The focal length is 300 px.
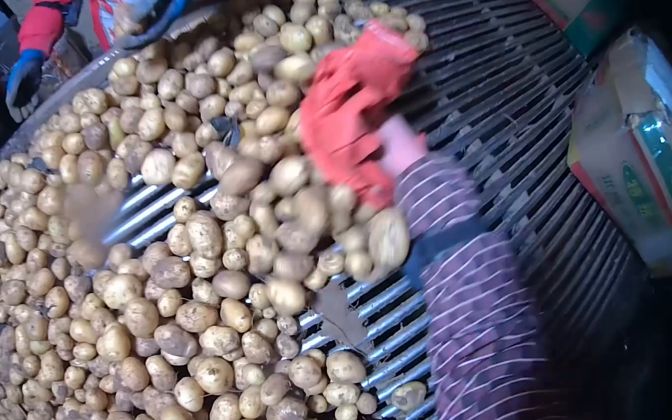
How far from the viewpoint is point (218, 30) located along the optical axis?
42.9 cm

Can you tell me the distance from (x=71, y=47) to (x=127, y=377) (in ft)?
3.900

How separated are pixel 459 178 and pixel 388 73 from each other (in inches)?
5.45

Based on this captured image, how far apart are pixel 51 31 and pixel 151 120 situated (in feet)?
1.297

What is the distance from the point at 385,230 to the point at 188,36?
0.437 m

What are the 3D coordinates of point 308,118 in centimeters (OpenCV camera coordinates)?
(-2.9, -10.4, 33.3)

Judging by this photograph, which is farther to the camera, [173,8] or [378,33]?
[378,33]

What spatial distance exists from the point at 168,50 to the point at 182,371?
491 mm

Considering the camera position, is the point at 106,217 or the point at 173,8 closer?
the point at 173,8

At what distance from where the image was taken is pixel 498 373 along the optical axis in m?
0.198

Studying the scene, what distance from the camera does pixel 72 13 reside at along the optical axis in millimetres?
350

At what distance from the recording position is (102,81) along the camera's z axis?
0.406 m

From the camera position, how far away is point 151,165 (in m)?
0.364

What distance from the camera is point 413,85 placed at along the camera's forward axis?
1.608 ft

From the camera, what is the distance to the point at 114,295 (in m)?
0.294

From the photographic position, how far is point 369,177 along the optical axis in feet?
1.102

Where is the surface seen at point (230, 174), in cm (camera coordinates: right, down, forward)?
(-12.1, -4.1, 33.4)

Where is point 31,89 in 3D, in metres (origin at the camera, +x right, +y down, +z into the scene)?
(-0.609, -0.259, 0.339)

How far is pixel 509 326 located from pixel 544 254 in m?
0.287

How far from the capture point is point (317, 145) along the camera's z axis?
329 mm
